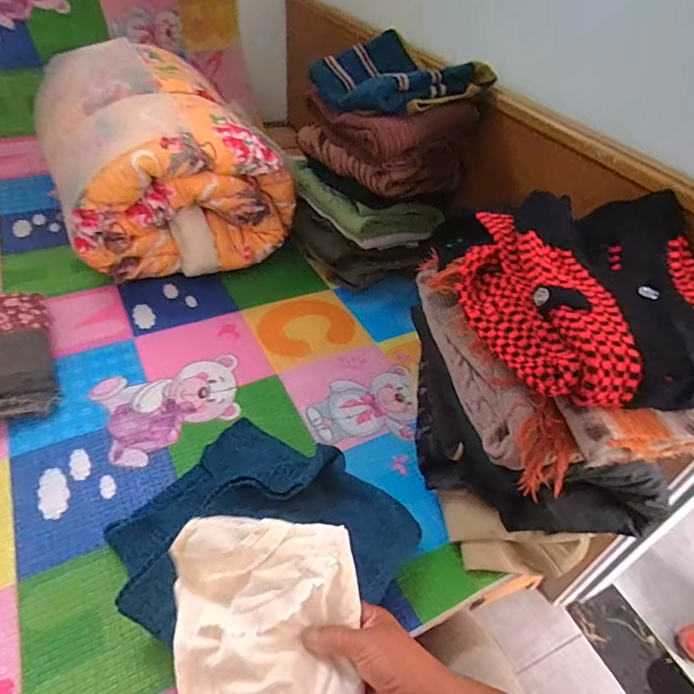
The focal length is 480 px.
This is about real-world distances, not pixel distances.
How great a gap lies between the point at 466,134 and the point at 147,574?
2.720 feet

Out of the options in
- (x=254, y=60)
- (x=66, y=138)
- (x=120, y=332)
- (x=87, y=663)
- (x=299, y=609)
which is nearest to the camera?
(x=299, y=609)

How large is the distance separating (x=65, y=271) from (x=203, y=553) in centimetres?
86.1

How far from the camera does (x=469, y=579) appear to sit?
603 mm

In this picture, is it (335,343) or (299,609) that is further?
(335,343)

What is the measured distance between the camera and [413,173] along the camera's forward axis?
0.867 metres

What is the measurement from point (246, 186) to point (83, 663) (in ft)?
2.688

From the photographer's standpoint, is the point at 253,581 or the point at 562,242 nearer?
the point at 253,581

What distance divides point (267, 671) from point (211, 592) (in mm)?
84

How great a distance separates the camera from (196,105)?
974 millimetres

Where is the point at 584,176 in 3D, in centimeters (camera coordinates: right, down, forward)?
(35.2, -25.4, 71.9)

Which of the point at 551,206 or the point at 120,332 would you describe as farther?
the point at 120,332

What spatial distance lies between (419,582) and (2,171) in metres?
1.493

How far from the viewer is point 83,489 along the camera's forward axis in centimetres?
66.0

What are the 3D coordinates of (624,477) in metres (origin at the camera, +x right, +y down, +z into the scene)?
(0.325, 0.153, 0.567)

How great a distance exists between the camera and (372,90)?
0.799m

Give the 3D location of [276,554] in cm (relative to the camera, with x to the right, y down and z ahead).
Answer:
(-6.3, 18.4, 43.0)

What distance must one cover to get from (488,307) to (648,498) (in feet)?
0.973

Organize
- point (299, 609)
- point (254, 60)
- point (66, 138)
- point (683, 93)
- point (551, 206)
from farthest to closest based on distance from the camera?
point (254, 60) > point (66, 138) > point (683, 93) > point (551, 206) > point (299, 609)

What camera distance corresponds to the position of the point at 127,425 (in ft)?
2.428

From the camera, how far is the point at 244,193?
99.5 cm

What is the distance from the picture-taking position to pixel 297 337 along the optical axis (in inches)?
35.77

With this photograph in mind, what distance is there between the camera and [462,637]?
0.603 m
